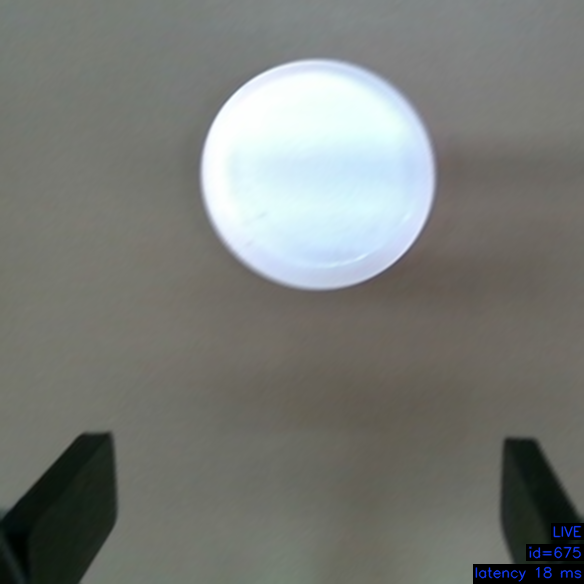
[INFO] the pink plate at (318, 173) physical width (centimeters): 18.7
